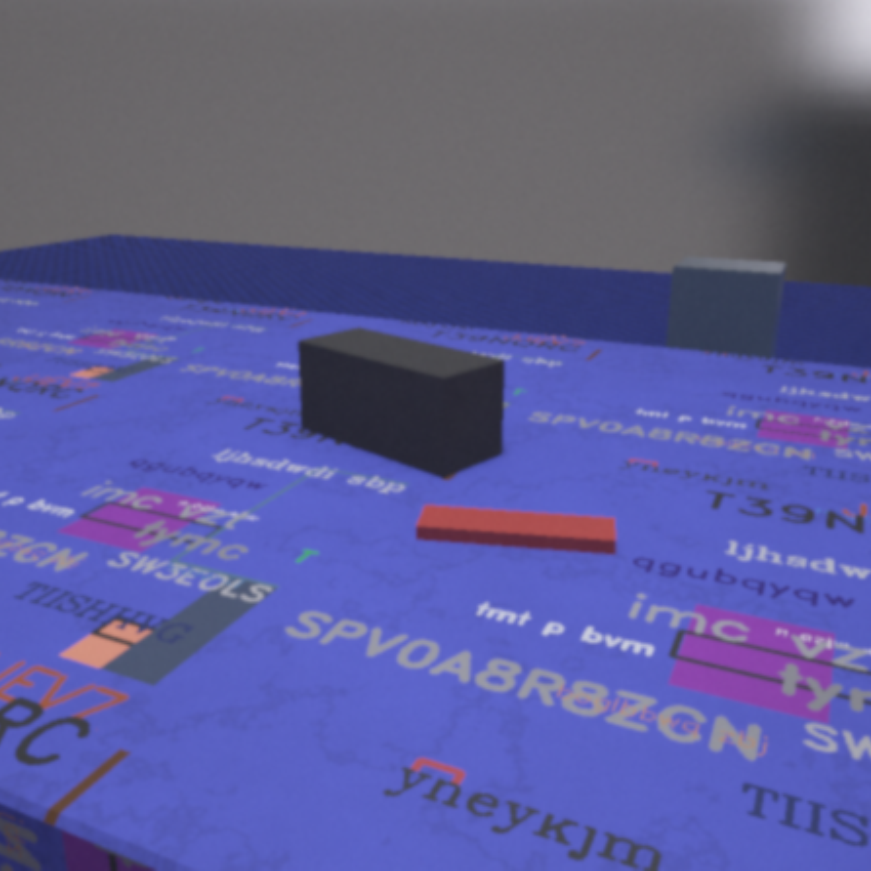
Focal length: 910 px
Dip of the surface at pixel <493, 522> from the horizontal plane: 1°
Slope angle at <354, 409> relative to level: 90°
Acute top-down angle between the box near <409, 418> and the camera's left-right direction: 43°
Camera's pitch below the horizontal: 19°
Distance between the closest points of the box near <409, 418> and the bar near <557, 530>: 0.041 m
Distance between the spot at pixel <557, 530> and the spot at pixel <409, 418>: 0.098 m
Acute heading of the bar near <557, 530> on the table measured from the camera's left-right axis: 9°
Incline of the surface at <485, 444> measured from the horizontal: 90°
